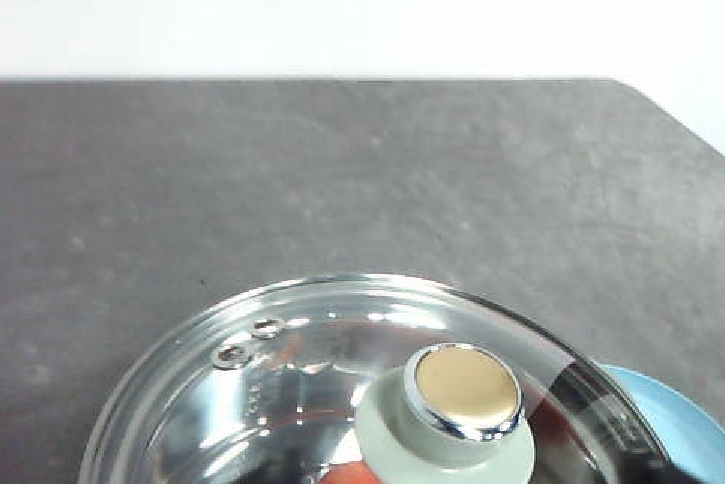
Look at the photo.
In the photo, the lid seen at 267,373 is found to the left of the gripper.
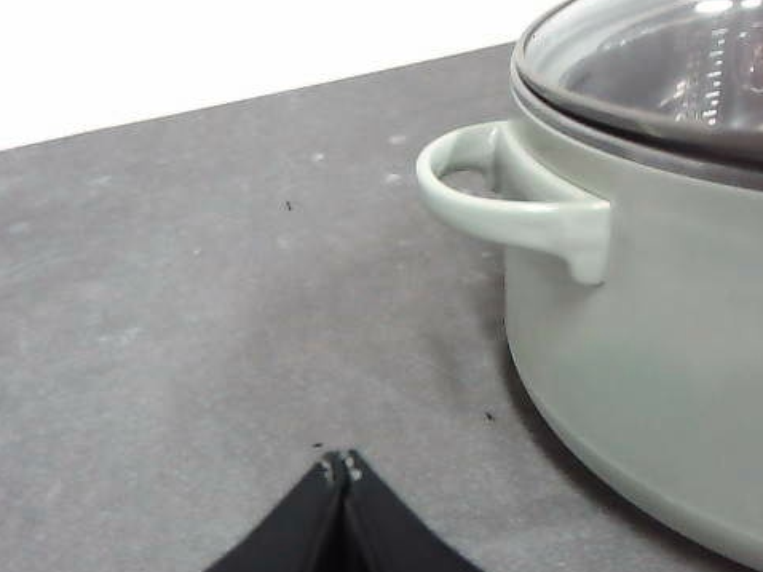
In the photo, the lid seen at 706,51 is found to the right of the gripper.
